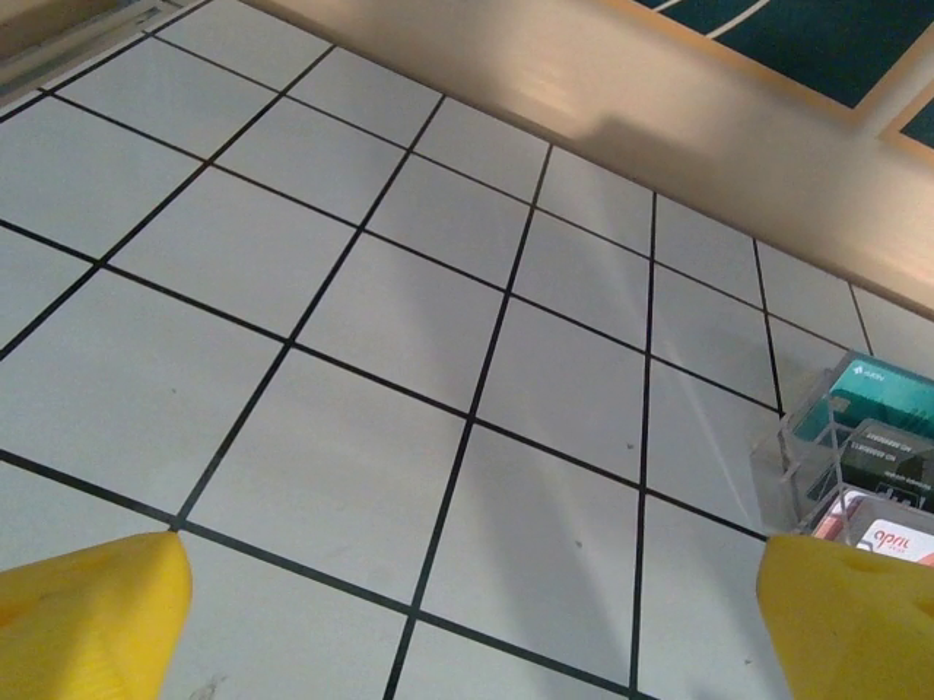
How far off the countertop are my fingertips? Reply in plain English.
To bring its tips level with the countertop, the hand must descend 15.1 cm.
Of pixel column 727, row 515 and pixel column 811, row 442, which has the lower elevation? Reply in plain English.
The one that's lower is pixel column 727, row 515.
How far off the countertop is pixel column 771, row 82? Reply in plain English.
Relative to the countertop, the height of pixel column 771, row 82 is 10.4 cm.
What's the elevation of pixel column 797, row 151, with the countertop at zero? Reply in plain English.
Relative to the countertop, the height of pixel column 797, row 151 is 6.7 cm.
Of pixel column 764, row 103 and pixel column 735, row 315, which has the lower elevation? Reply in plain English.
Of pixel column 764, row 103 and pixel column 735, row 315, pixel column 735, row 315 is lower.
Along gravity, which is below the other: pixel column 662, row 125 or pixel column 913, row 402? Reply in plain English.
Of pixel column 662, row 125 and pixel column 913, row 402, pixel column 662, row 125 is lower.
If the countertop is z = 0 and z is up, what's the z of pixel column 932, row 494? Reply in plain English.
Measured up from the countertop, pixel column 932, row 494 is at 4.9 cm.
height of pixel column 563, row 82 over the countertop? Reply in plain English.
Measured up from the countertop, pixel column 563, row 82 is at 3.6 cm.
